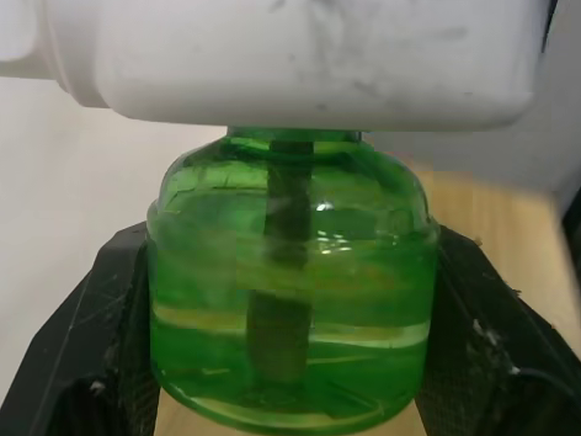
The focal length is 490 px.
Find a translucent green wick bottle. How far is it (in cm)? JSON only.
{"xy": [292, 246], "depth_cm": 6.3}
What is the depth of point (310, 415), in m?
0.07
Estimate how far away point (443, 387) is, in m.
0.07
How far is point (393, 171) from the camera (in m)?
0.07
